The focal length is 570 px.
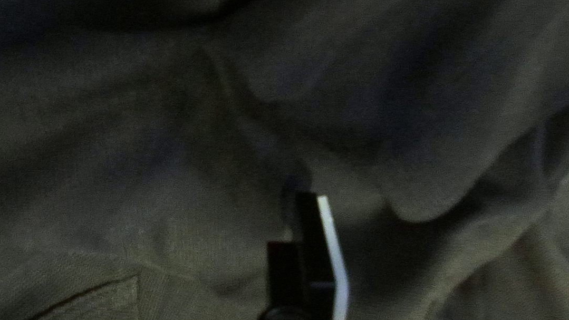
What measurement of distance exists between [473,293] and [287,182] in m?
0.08

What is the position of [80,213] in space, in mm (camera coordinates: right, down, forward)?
(-46, 12, 124)

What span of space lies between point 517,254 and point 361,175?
6.5cm

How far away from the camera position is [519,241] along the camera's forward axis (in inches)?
6.95

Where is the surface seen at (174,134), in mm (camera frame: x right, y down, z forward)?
(-26, -6, 134)

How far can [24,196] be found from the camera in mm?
117

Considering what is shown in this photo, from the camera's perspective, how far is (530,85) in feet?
0.48

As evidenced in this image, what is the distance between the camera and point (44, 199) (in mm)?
119

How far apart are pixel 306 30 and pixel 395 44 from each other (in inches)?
0.93

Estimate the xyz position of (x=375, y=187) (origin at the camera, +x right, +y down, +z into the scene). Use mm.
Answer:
(23, 7, 150)

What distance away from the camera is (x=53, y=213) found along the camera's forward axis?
0.394 ft

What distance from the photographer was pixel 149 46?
123mm

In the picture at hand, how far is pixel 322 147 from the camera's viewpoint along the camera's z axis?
0.476ft

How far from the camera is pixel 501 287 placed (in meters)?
0.18

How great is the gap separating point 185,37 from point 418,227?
0.264 ft

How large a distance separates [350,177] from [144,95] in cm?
5.6

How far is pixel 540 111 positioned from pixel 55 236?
0.12 m

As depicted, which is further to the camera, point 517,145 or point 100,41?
point 517,145

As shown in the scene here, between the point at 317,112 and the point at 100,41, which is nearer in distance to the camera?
the point at 100,41

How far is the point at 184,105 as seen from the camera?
13.3cm
